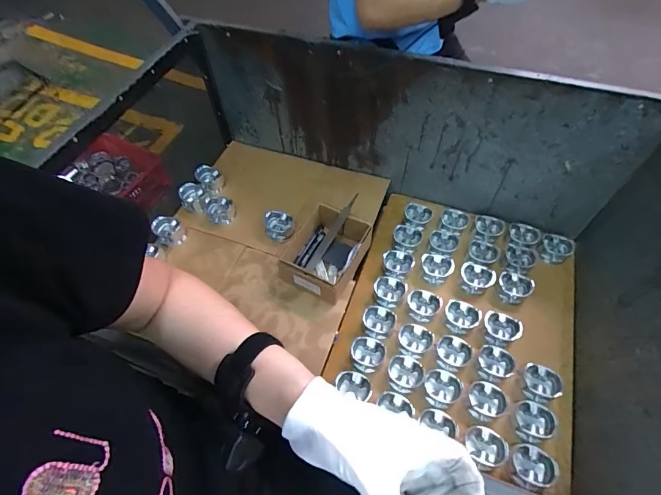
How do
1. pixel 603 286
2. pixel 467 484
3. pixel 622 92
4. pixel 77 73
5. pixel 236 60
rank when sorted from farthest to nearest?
1. pixel 77 73
2. pixel 236 60
3. pixel 603 286
4. pixel 622 92
5. pixel 467 484

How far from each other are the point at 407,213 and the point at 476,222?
0.185 metres

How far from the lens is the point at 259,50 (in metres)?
0.899

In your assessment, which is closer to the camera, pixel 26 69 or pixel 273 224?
pixel 273 224

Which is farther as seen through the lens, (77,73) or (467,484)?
(77,73)

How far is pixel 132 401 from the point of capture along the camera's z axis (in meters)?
0.347

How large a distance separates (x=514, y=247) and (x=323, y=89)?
2.101ft

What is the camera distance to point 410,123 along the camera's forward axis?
91.6 cm

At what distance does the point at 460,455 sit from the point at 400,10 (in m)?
0.758

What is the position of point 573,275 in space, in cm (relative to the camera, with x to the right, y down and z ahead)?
(59.3, 6.8, 90.0)

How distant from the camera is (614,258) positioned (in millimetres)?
812

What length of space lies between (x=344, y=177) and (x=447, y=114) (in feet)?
1.171

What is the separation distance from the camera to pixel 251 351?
323mm

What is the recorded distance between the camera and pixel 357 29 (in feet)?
2.780

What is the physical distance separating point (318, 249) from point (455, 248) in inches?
13.99

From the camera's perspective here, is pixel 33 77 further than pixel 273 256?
Yes

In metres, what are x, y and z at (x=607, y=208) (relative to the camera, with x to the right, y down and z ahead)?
(0.671, -0.094, 0.894)

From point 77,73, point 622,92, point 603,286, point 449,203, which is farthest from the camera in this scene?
point 77,73

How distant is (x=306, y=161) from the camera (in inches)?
45.34

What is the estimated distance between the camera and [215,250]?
0.967m

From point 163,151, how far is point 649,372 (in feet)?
6.044

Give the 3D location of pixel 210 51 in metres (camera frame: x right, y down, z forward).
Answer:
(-0.296, -0.483, 0.908)

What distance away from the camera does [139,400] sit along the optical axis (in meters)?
0.355
